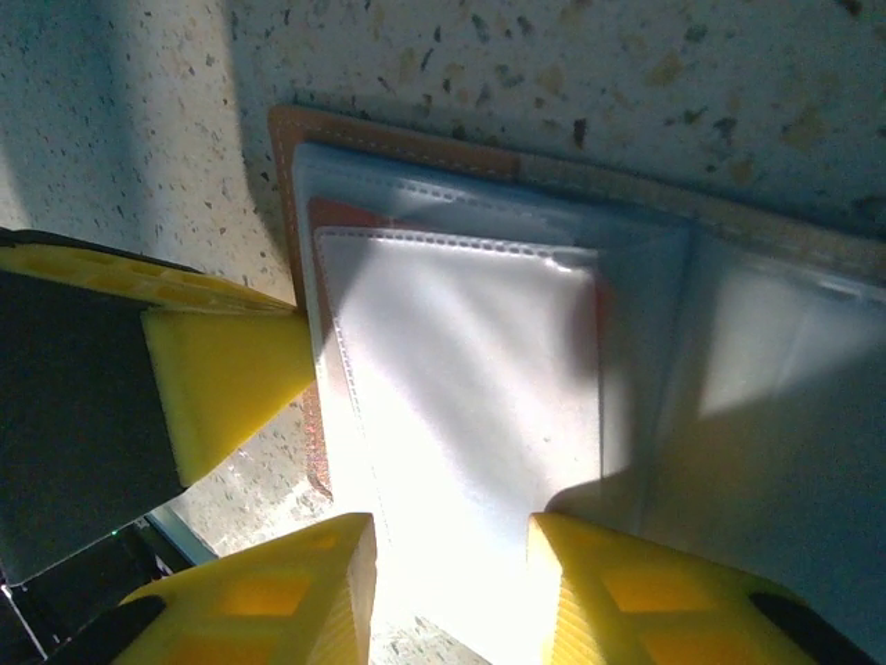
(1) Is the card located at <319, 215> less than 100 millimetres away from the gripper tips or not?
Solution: Yes
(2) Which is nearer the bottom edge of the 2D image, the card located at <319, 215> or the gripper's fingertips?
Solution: The gripper's fingertips
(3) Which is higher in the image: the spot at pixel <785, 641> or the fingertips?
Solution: The fingertips
